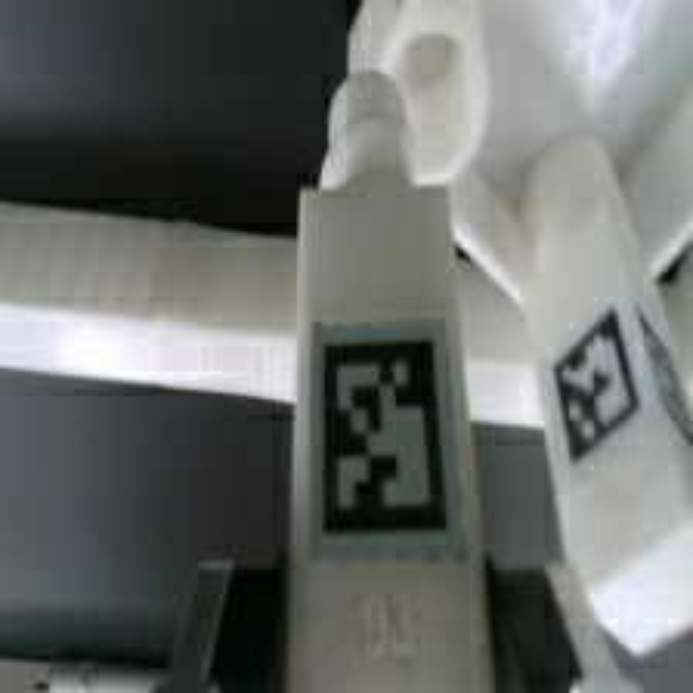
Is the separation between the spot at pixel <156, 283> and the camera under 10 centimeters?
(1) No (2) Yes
(1) No
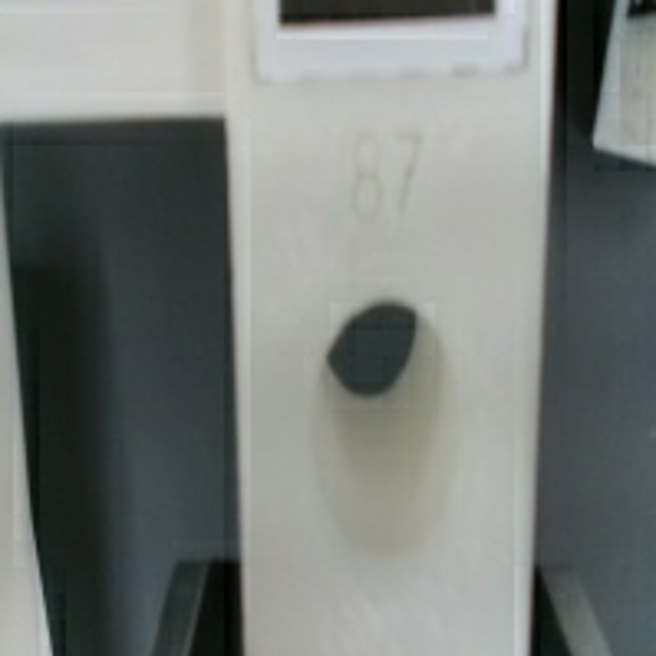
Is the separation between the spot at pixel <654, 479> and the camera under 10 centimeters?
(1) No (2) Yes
(1) No
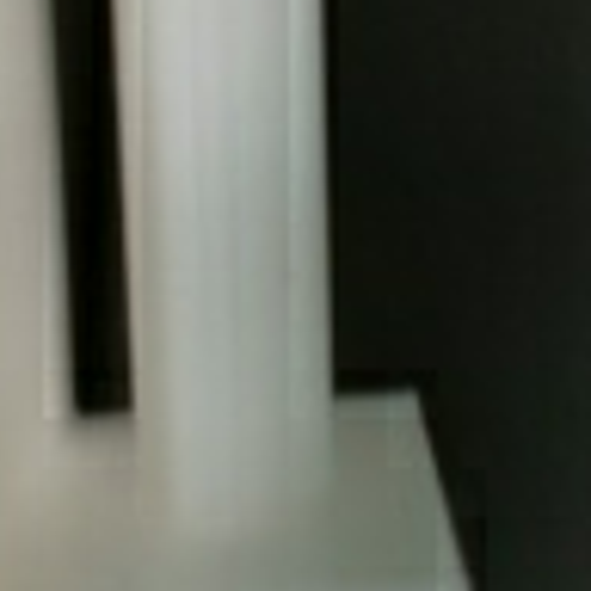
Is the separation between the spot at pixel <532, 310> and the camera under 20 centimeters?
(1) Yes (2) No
(1) Yes
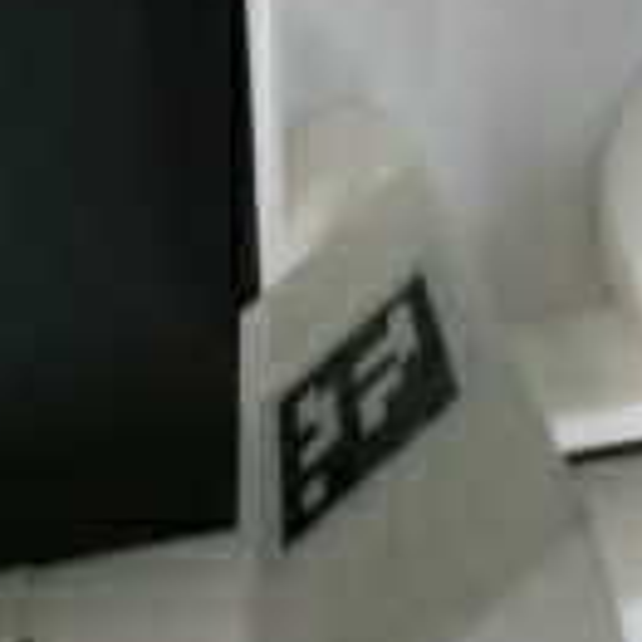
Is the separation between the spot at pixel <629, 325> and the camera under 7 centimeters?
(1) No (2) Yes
(1) No
